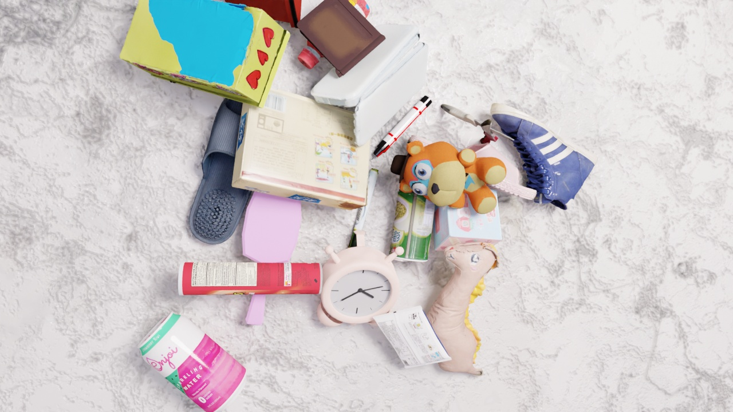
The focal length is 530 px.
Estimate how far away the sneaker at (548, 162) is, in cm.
93.5
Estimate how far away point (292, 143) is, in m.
0.79
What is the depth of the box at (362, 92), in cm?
84.6
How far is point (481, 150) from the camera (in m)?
0.88
